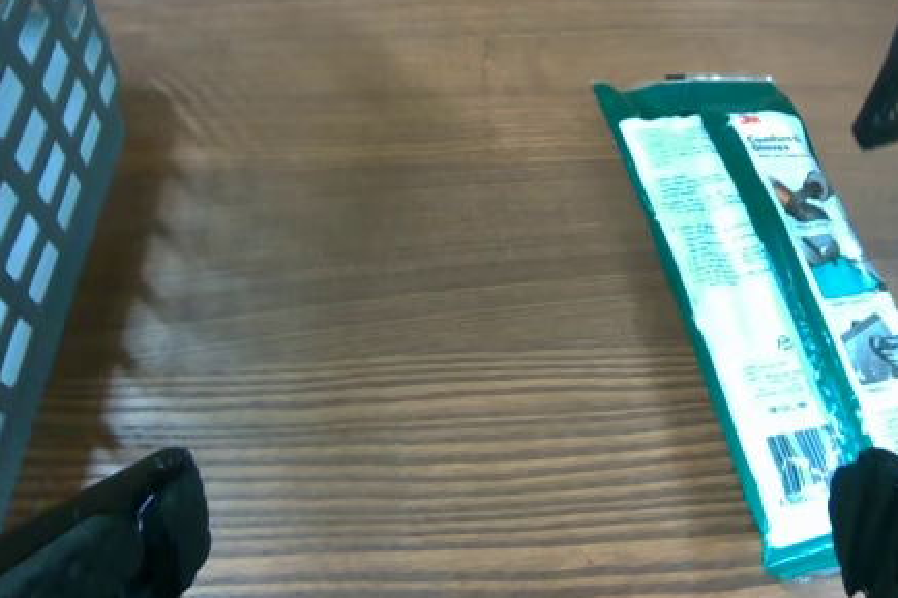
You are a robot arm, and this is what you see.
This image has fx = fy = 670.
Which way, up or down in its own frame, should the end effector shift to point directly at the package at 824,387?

down

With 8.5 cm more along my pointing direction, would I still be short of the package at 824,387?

yep

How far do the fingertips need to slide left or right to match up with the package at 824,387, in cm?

right by 14.0 cm

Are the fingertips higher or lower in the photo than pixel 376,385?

lower

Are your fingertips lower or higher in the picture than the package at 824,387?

lower

